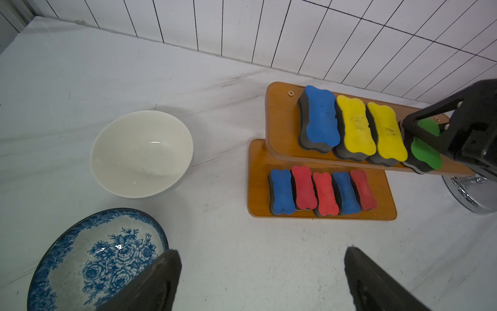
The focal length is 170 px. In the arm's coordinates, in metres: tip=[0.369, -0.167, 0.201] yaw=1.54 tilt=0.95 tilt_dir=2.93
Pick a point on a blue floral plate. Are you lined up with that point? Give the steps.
Blue floral plate: at (99, 258)
Where the gripper would land, going straight down: (225, 250)
Offset right in the picture ~ -0.153 m
Offset up in the picture ~ -0.008 m
Picture right, in the arm's axes = (cos(yaw), sin(yaw)) = (cos(1.54), sin(1.54)) = (0.031, 1.000)
Picture up, in the arm's axes = (-sin(yaw), cos(yaw)) = (-1.000, 0.031)
Move = offset right * picture right + offset up * picture up = -0.153 * (0.031, 1.000) + (-0.008) * (-1.000, 0.031) = (0.003, -0.153) m
New position = tip + move = (0.369, -0.167) + (0.003, -0.153) = (0.372, -0.320) m
Distance to move = sqrt(0.003**2 + (-0.153)**2) = 0.153 m
Lined up (within 0.02 m)? 0.153 >= 0.02, so no
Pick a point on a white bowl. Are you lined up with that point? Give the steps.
White bowl: at (142, 153)
Where the gripper would land, going straight down: (225, 250)
Offset right in the picture ~ -0.142 m
Offset up in the picture ~ 0.130 m
Picture right, in the arm's axes = (cos(yaw), sin(yaw)) = (cos(1.54), sin(1.54)) = (0.031, 1.000)
Picture up, in the arm's axes = (-sin(yaw), cos(yaw)) = (-1.000, 0.031)
Move = offset right * picture right + offset up * picture up = -0.142 * (0.031, 1.000) + 0.130 * (-1.000, 0.031) = (-0.134, -0.138) m
New position = tip + move = (0.369, -0.167) + (-0.134, -0.138) = (0.235, -0.305) m
Distance to move = sqrt((-0.134)**2 + (-0.138)**2) = 0.192 m
Lined up (within 0.02 m)? 0.192 >= 0.02, so no
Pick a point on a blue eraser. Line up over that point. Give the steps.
Blue eraser: at (320, 118)
Where the gripper would land, going straight down: (225, 250)
Offset right in the picture ~ 0.072 m
Offset up in the picture ~ 0.115 m
Picture right, in the arm's axes = (cos(yaw), sin(yaw)) = (cos(1.54), sin(1.54)) = (0.031, 1.000)
Picture up, in the arm's axes = (-sin(yaw), cos(yaw)) = (-1.000, 0.031)
Move = offset right * picture right + offset up * picture up = 0.072 * (0.031, 1.000) + 0.115 * (-1.000, 0.031) = (-0.113, 0.076) m
New position = tip + move = (0.369, -0.167) + (-0.113, 0.076) = (0.256, -0.091) m
Distance to move = sqrt((-0.113)**2 + 0.076**2) = 0.136 m
Lined up before moving (within 0.02 m)? 0.136 >= 0.02, so no
